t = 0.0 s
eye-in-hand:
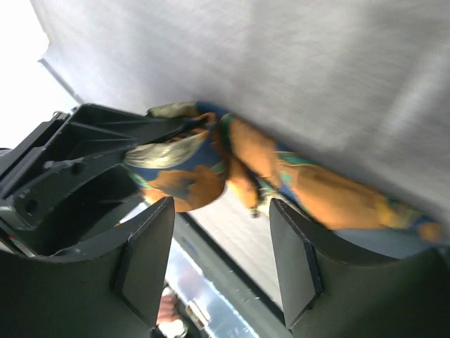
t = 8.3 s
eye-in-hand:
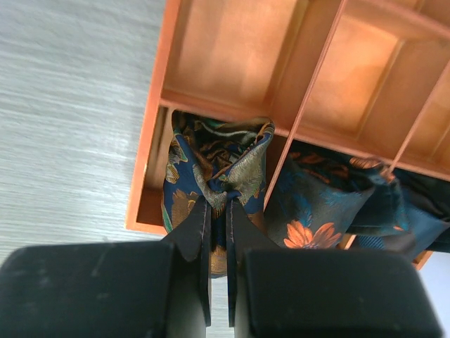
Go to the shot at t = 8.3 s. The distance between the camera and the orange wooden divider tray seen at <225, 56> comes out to 19 centimetres.
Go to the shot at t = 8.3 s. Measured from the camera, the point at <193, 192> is 15 centimetres away.
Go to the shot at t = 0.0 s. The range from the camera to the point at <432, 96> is 9 centimetres.
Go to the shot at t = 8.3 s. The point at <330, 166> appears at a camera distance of 20 centimetres.
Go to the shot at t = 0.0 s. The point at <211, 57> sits 17 centimetres from the camera.
